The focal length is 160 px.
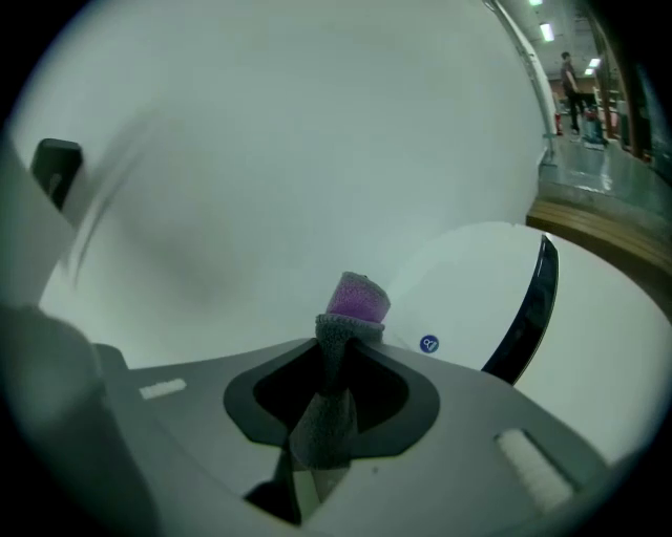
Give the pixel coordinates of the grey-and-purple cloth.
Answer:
(355, 298)

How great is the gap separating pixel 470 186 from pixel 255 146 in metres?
0.48

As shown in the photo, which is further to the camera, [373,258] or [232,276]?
[373,258]

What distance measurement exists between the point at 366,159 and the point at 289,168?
122 mm

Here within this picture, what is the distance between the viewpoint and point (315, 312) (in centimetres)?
29.4

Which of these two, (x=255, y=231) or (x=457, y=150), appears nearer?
(x=255, y=231)

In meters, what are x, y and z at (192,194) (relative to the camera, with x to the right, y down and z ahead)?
(-0.198, -0.094, 0.168)

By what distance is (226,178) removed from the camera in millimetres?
178

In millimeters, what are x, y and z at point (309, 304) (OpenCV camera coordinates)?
(-47, 79, 284)

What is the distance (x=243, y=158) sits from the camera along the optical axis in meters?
0.18

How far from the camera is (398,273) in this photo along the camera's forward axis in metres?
0.29

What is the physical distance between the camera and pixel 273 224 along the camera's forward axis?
22.0 cm

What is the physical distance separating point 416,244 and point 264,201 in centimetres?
28.8

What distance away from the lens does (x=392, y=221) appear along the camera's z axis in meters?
0.28

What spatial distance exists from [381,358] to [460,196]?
41.2cm

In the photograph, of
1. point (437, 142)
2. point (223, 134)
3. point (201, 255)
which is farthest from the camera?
point (437, 142)

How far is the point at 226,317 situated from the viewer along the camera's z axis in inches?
9.59

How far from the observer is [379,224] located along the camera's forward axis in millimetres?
271
